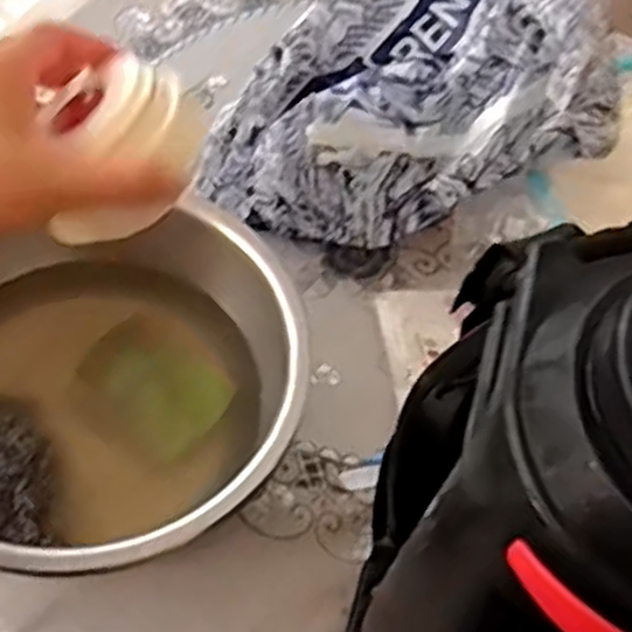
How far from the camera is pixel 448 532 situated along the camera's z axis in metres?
0.353

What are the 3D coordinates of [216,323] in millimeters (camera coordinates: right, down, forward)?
(-74, 5, 629)

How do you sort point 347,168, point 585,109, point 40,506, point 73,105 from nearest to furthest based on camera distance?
1. point 73,105
2. point 40,506
3. point 585,109
4. point 347,168

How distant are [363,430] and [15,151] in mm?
389

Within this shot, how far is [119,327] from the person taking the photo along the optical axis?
24.69 inches

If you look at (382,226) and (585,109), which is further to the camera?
(382,226)

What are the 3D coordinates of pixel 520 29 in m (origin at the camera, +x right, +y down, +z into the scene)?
(0.148, -0.209, 0.651)

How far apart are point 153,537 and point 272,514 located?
0.140 metres

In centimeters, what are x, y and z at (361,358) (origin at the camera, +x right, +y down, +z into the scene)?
(3.6, 3.4, 68.7)

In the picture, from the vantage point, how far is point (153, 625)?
546mm

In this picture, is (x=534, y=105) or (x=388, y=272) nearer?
(x=534, y=105)

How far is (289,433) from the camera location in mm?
516

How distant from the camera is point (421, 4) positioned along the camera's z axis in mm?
709

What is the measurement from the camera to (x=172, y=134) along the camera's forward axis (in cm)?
37.8

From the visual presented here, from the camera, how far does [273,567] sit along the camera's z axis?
22.81 inches

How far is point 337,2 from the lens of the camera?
27.77 inches

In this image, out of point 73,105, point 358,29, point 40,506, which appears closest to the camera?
point 73,105

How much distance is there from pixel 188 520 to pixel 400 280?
1.063 feet

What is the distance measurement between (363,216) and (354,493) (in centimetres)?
21.6

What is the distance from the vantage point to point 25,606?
53.7 cm

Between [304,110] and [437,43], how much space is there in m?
0.148

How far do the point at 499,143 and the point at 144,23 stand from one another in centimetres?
42.8

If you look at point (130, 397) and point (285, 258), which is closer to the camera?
point (130, 397)
